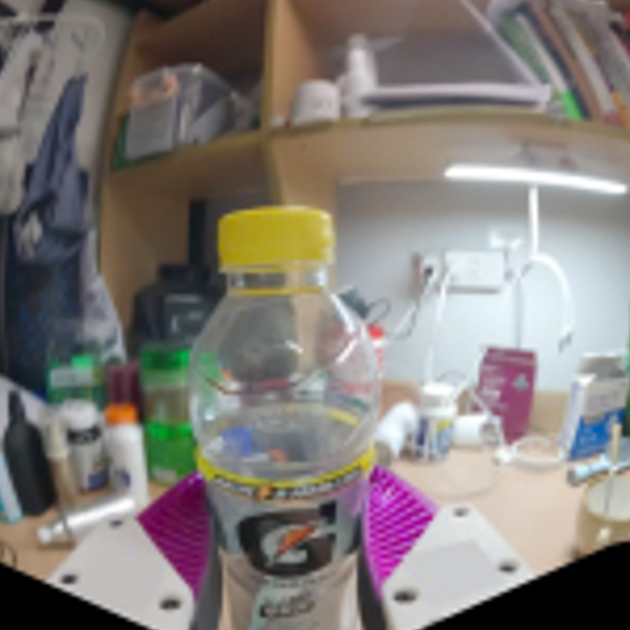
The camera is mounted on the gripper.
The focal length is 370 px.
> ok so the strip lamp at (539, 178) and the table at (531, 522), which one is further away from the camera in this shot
strip lamp
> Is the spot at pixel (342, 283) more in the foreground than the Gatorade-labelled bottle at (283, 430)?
no
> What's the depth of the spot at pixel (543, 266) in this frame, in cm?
67.1
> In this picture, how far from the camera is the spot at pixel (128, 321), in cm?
67.9
